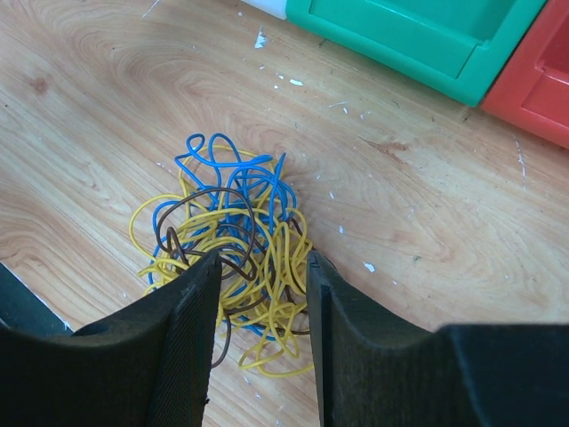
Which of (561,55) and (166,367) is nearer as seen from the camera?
(166,367)

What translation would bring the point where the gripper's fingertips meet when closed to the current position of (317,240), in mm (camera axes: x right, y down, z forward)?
(27, -3, 73)

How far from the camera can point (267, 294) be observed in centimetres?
20.5

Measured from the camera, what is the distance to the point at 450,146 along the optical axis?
220mm

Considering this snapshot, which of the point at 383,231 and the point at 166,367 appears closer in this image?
the point at 166,367

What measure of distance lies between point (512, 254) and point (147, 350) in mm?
199

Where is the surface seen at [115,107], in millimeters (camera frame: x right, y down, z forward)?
(-121, -76, 270)

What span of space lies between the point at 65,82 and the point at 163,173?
4.57 inches

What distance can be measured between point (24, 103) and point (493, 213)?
33.2 cm

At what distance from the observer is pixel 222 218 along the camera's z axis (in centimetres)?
22.3

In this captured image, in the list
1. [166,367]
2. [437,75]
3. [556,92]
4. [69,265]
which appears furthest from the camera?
[69,265]

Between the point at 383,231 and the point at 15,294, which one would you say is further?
the point at 15,294

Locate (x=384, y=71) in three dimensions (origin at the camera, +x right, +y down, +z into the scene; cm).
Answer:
(6.2, -8.8, 23.7)

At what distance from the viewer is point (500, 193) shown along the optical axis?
0.209 m

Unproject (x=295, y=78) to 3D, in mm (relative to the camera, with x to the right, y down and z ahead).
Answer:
(7, -87, 248)

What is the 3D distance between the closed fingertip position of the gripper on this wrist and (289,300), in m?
0.069

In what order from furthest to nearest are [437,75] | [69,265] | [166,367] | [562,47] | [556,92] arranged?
[69,265] → [562,47] → [437,75] → [556,92] → [166,367]

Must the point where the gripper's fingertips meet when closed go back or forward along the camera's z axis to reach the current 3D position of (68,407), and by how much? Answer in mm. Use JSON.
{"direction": "back", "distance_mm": 103}

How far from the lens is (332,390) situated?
0.263ft

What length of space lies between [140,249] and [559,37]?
245mm

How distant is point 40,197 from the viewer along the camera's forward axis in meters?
0.265

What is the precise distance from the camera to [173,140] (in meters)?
0.255

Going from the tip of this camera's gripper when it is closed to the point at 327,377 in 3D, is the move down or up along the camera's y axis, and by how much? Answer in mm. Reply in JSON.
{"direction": "down", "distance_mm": 19}

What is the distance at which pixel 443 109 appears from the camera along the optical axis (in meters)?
0.225

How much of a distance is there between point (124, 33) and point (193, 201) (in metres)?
0.150

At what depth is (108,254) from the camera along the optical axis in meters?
0.246

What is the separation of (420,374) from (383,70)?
228 mm
